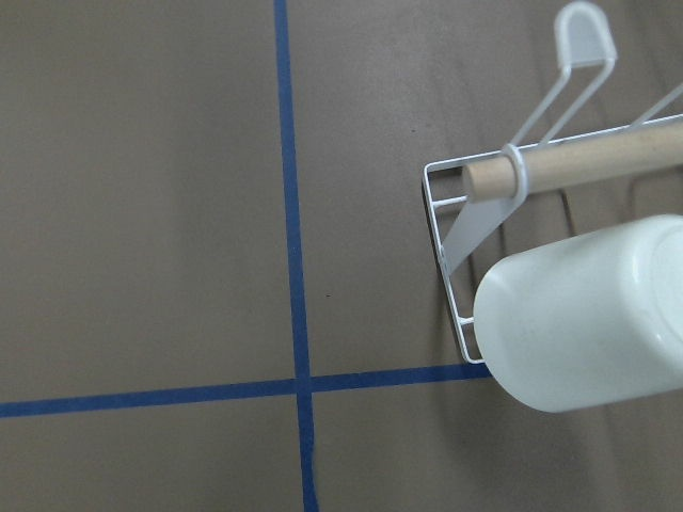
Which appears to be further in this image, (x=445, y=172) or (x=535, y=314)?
(x=445, y=172)

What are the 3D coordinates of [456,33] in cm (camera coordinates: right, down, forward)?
(8.2, -16.0, 35.7)

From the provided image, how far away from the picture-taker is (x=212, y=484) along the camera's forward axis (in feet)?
1.035

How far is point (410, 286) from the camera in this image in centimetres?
32.7

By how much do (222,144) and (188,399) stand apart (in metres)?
0.179

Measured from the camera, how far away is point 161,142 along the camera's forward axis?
36.1 cm

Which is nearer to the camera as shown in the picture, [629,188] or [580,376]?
[580,376]

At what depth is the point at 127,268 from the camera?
0.346 metres

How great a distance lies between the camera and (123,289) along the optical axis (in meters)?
0.344

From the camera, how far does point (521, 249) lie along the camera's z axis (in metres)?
0.325

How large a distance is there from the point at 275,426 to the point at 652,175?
0.975ft

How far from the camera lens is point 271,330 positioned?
33.0 centimetres

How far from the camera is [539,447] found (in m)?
0.304

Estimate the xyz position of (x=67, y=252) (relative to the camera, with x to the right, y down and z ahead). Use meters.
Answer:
(-0.196, -0.002, 0.352)

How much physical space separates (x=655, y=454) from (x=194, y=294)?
0.309 meters

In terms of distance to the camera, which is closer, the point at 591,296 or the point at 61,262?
the point at 591,296

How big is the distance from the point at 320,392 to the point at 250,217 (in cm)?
12.9

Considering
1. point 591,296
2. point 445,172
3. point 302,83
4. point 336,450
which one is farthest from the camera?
point 302,83

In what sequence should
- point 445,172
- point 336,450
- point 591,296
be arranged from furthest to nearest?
1. point 445,172
2. point 336,450
3. point 591,296

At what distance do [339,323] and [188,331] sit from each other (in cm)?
10.3

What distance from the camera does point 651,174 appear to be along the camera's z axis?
12.84 inches

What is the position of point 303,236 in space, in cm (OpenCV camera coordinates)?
(-2.7, -1.2, 34.0)

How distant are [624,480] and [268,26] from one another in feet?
1.277
